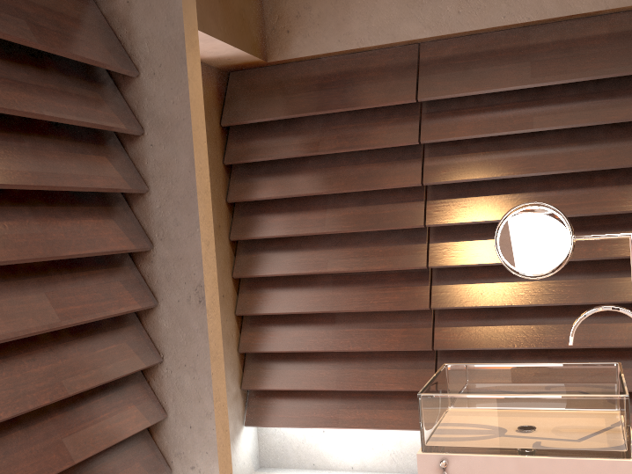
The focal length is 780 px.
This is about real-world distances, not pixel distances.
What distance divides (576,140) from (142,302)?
2.03 meters

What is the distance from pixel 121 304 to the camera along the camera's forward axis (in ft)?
7.82

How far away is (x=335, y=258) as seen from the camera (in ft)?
12.3

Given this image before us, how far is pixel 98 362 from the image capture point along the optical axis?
227 centimetres

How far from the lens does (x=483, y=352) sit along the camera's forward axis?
3597 millimetres

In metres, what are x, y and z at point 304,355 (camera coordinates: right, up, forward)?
(-0.06, -0.59, 3.87)

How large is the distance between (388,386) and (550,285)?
2.85 ft

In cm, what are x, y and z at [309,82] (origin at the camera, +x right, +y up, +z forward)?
(-3, 75, 382)

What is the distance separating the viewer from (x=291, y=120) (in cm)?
387

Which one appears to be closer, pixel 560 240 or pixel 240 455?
pixel 560 240

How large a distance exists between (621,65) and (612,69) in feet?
0.13

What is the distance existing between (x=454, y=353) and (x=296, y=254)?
35.1 inches

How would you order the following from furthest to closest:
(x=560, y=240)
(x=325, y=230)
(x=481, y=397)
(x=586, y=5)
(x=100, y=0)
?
(x=325, y=230) > (x=586, y=5) > (x=100, y=0) > (x=560, y=240) > (x=481, y=397)

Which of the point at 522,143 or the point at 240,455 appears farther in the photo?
the point at 240,455

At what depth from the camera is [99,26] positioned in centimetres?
250

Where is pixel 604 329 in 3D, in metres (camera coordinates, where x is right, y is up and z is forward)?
(1.24, -0.40, 3.38)

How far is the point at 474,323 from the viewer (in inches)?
141

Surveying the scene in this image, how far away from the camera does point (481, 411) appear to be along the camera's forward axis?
1586mm

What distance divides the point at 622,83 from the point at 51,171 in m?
2.43

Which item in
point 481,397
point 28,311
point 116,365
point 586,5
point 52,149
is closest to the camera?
point 481,397

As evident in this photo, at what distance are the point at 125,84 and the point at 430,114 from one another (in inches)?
61.1

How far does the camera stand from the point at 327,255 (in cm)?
377
